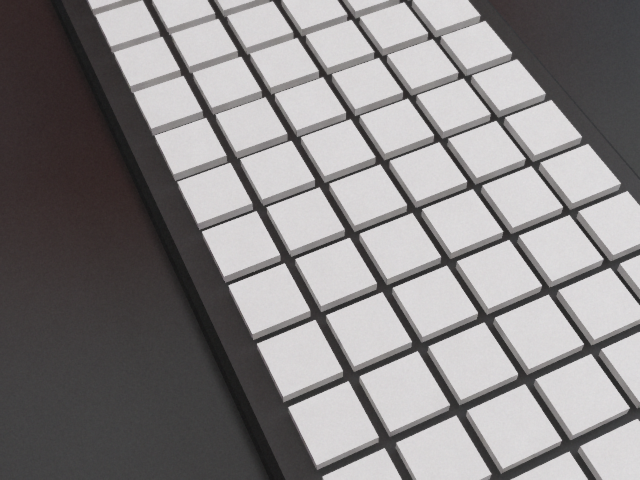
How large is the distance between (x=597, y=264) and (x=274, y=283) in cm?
8.5

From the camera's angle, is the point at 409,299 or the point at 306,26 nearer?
the point at 409,299

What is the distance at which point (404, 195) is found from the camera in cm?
26.7

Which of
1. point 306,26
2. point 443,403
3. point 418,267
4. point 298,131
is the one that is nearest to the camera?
point 443,403

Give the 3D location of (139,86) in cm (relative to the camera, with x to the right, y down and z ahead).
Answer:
(-5.5, -4.7, 29.0)

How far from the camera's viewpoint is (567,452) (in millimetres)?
220

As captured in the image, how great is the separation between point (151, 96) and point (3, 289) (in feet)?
0.23

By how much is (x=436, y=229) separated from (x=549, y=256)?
3.0cm

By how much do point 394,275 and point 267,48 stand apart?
0.09 meters

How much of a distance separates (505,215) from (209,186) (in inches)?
3.22

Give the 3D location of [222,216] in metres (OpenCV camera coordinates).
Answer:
(-0.027, -0.006, 0.261)

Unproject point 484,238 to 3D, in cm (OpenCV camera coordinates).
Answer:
(4.4, 0.0, 25.5)

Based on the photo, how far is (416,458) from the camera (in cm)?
22.0

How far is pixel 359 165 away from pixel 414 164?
0.051 feet

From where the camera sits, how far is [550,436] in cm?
22.2

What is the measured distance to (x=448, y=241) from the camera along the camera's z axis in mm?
254

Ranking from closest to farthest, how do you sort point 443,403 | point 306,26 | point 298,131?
point 443,403, point 298,131, point 306,26

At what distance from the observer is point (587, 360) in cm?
23.4

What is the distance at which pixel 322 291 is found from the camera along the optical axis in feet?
0.81

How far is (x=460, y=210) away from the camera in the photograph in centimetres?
26.0

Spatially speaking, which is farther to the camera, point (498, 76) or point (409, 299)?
point (498, 76)

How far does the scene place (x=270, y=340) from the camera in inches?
9.36

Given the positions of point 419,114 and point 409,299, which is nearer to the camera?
point 409,299
